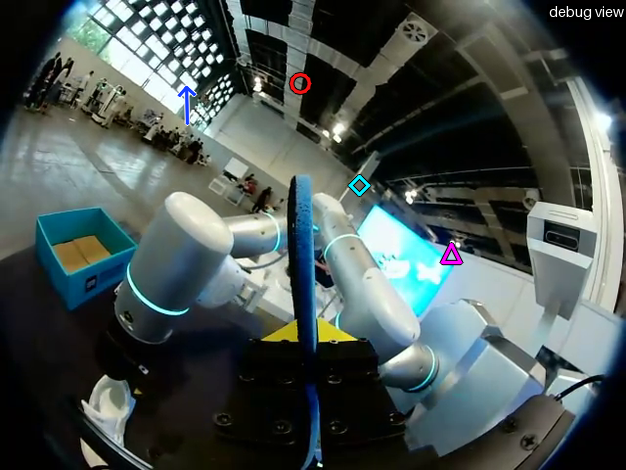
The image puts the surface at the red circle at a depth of five hundred seventy-eight centimetres.
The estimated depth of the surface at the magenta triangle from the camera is two hundred eighty-five centimetres.
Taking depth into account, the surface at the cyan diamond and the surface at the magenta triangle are five hundred twenty-nine centimetres apart.
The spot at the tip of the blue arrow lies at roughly five hundred eighty-three centimetres from the camera.
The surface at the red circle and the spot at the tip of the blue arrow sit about five hundred ten centimetres from each other.
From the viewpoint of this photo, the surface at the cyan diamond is seven hundred fifty-nine centimetres away.
